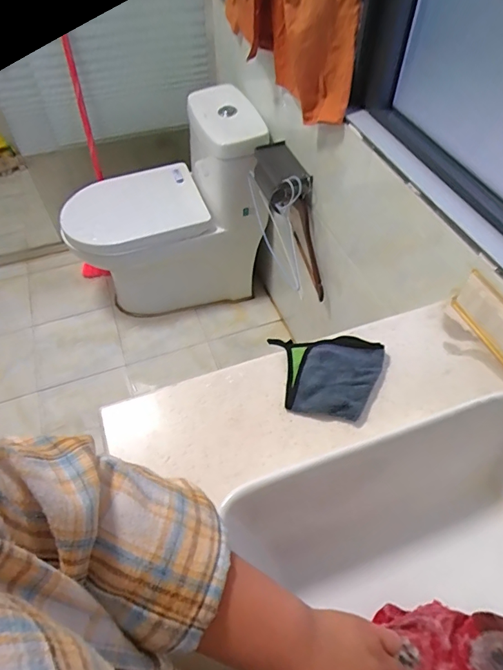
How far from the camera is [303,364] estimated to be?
0.620 meters

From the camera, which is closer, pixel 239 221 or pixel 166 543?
pixel 166 543

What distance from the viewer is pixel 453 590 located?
43.7 cm

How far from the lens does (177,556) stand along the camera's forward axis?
290mm

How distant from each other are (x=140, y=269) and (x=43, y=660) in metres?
1.361

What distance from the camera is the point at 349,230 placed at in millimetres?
1058

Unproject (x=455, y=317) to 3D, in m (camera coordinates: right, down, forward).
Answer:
(0.316, -0.026, 0.674)

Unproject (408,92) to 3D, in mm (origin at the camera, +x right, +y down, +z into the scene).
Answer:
(296, -458, 820)

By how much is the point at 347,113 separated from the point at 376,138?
8.2 cm

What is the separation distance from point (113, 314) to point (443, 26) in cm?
136.4

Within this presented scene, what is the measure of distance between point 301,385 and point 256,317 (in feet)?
3.357

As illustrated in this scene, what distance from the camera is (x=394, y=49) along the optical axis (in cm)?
77.4

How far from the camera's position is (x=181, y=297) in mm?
1655

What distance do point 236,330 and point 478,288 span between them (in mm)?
1037

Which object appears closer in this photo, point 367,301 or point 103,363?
point 367,301

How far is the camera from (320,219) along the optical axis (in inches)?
45.74

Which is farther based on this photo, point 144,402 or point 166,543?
point 144,402

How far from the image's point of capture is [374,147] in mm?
821

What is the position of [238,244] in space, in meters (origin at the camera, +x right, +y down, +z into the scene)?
(-0.043, -0.309, 1.482)

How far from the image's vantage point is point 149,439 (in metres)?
0.554

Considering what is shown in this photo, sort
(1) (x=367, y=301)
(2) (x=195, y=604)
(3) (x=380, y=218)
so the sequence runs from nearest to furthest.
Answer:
(2) (x=195, y=604) → (3) (x=380, y=218) → (1) (x=367, y=301)

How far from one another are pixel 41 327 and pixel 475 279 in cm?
141.6

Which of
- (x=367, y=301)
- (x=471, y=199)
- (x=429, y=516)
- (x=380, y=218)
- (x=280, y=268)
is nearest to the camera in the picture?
(x=429, y=516)
